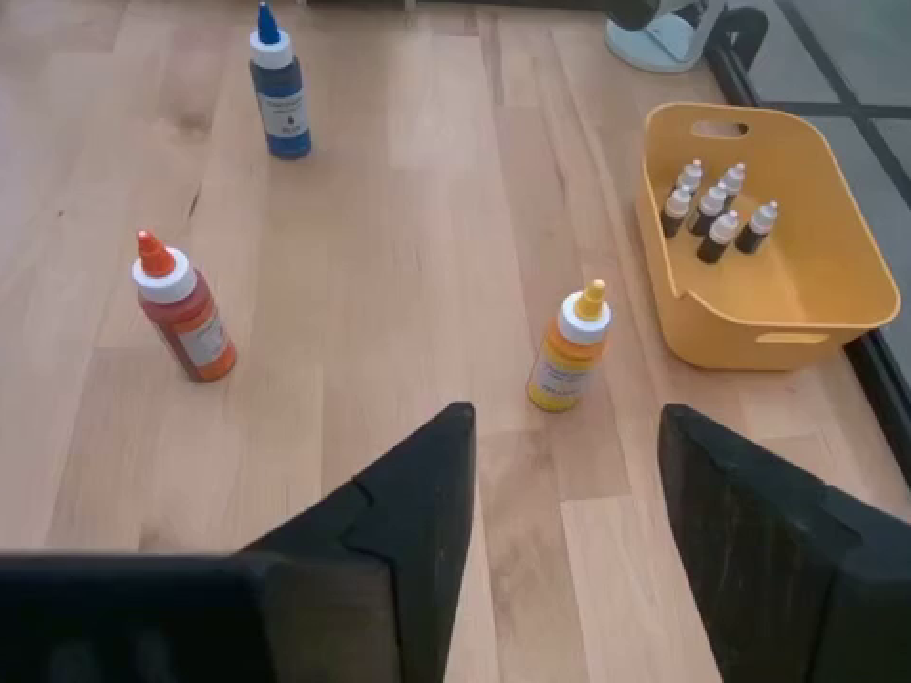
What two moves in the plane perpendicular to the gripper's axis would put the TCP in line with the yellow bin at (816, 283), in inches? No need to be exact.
right by 9 / down by 3
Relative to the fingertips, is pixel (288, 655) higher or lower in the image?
lower
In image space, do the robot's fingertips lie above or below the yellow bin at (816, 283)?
below
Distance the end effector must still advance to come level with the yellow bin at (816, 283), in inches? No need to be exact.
14
